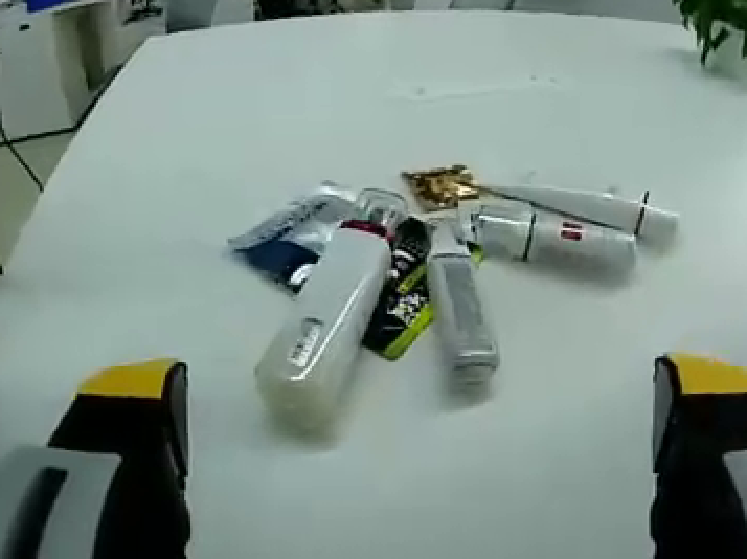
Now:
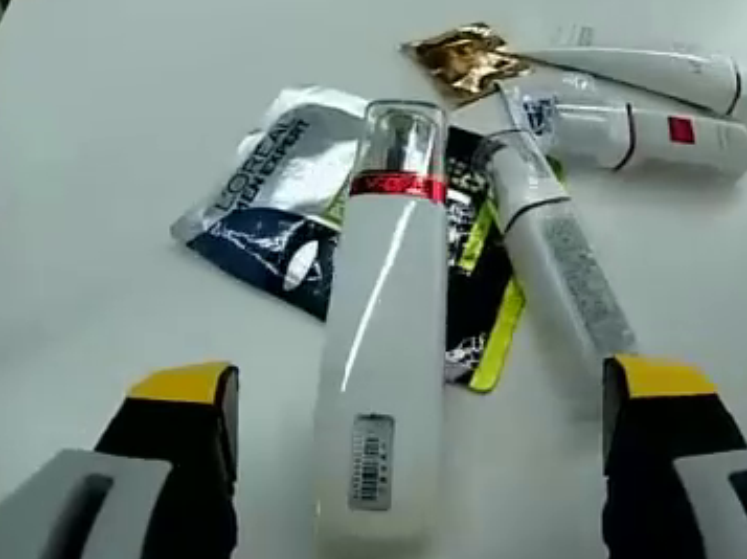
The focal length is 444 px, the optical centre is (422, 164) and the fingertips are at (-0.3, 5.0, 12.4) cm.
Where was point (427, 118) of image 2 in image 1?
[396, 205]
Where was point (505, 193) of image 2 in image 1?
[431, 254]
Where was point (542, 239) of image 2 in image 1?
[443, 271]
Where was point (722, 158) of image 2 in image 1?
[606, 253]
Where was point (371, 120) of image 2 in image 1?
[363, 203]
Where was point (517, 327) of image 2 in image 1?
[425, 329]
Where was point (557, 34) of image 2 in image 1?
[513, 177]
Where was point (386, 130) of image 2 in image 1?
[370, 209]
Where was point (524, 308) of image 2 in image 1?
[432, 319]
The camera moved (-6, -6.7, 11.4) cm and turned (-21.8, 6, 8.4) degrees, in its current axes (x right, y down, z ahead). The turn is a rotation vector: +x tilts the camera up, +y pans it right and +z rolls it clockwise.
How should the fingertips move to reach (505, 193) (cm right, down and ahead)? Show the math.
In image 1: (431, 254)
Lens distortion: small
Corrected for the turn = (431, 254) rotated by (21.8, -6, -8.4) degrees = (385, 85)
Shift in x = 385 - 505 = -120 px
Pixels from centre = 385 - 422 = -37 px
Depth = (focal length * move right - pixels from centre * move ahead) / shift = (444 * (-6) - (-37) * 11.4) / (-120) = (-2664 - (-421.8)) / (-120) = -2242.2 / (-120) = 18.7 cm
Right of the camera = (x - centre x) * depth / focal length = (505 - 422) * 18.7 / 444 = 3.5 cm
Down from the camera = (y - centre y) * depth / focal length = (193 - 164) * 18.7 / 444 = 1.2 cm
Offset = (right, down, depth) - fingertips = (3.5, 1.2, 18.7) - (-0.3, 5.0, 12.4) = (3.8, -3.8, 6.3) cm
Between the fingers? no
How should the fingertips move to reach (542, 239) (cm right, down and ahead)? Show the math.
In image 1: (443, 271)
Lens distortion: small
Corrected for the turn = (443, 271) rotated by (21.8, -6, -8.4) degrees = (399, 99)
Shift in x = 399 - 542 = -143 px
Pixels from centre = 399 - 422 = -23 px
Depth = (focal length * move right - pixels from centre * move ahead) / shift = (444 * (-6) - (-23) * 11.4) / (-143) = (-2664 - (-262.2)) / (-143) = -2401.8 / (-143) = 16.8 cm
Right of the camera ≈ 4.7 cm
Down from the camera ≈ 2.9 cm
Offset = (right, down, depth) - fingertips = (4.7, 2.9, 16.8) - (-0.3, 5.0, 12.4) = (5.0, -2.1, 4.4) cm
Between the fingers? no
